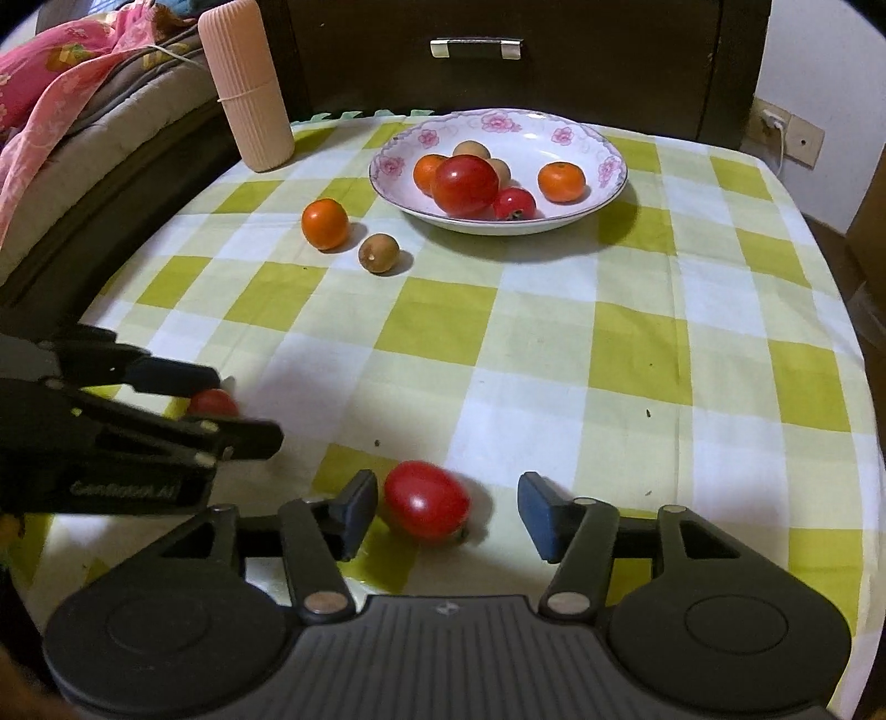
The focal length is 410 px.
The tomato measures 3.0 cm across.
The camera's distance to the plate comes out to 24.9 cm.
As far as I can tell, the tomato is 12.7 cm from the camera.
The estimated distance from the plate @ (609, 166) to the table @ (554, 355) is 16.1 cm.
